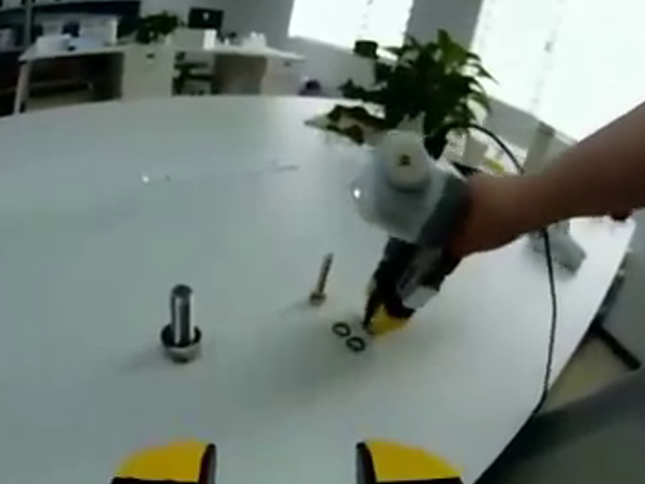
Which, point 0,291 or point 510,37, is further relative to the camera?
point 510,37

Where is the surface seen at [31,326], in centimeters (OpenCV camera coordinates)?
(-26.8, 7.4, 27.9)

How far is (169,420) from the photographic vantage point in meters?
0.25

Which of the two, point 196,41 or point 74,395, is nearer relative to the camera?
point 74,395

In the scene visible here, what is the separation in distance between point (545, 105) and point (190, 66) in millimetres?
3662

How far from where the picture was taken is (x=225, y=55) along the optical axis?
11.822 feet

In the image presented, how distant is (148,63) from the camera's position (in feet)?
8.07

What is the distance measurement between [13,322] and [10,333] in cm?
1.5

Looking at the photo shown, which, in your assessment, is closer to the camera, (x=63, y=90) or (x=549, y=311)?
(x=549, y=311)

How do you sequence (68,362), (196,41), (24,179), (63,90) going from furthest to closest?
(63,90), (196,41), (24,179), (68,362)

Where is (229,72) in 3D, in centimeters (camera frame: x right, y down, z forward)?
(-89.6, -173.6, 357.4)

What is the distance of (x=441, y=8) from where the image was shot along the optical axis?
2.47 meters

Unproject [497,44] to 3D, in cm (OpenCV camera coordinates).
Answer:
(126.5, -140.5, 228.9)

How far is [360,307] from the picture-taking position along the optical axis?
422 mm

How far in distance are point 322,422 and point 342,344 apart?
95 millimetres

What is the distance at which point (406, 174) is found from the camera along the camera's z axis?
0.855ft

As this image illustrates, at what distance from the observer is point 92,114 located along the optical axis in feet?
2.73

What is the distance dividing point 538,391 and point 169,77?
3.01 m

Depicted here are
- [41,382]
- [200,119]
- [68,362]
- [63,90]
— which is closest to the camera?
[41,382]

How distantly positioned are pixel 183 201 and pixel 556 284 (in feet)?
2.11

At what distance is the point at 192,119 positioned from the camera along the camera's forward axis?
0.89 m

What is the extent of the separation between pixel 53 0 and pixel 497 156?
5.08 metres

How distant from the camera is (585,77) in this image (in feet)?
6.21
